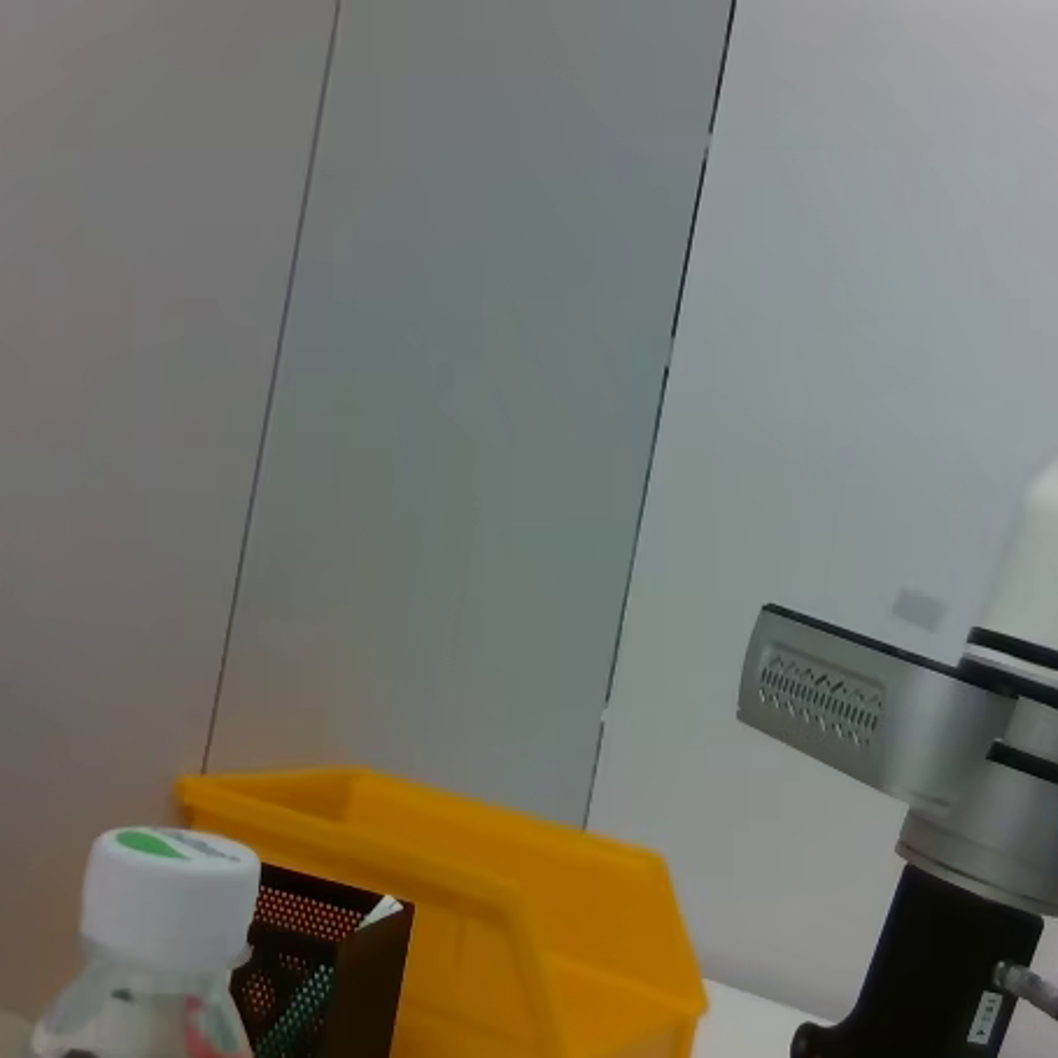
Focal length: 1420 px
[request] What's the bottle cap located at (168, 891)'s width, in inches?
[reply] 1.2 in
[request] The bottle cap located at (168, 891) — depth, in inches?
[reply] 9.7 in, roughly.
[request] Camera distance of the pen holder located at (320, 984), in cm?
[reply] Estimated at 47.0 cm.
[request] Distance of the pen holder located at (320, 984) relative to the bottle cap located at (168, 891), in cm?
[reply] About 23.7 cm, straight-line.
